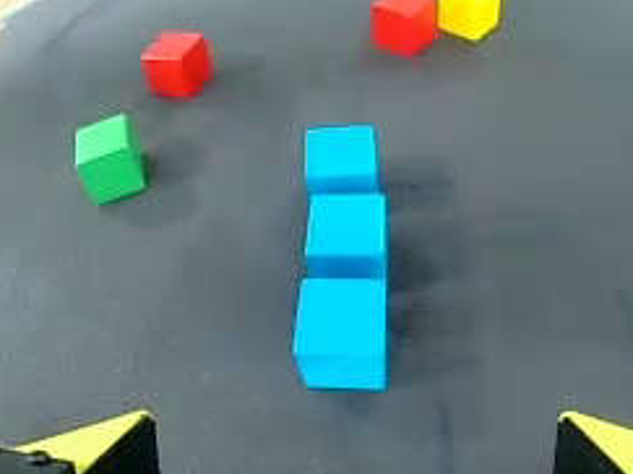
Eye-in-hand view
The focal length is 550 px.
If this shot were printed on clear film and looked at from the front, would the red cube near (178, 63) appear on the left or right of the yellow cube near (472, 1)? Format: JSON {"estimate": "left"}
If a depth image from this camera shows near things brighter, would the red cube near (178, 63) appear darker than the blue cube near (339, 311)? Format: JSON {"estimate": "yes"}
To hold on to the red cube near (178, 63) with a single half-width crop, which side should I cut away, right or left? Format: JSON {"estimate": "right"}
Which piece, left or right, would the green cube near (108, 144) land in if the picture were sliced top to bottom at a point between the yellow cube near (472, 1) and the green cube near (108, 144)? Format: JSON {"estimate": "left"}
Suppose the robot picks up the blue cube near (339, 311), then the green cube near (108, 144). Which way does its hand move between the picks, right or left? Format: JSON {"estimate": "left"}
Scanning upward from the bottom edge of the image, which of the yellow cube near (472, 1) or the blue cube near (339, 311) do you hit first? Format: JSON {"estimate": "the blue cube"}
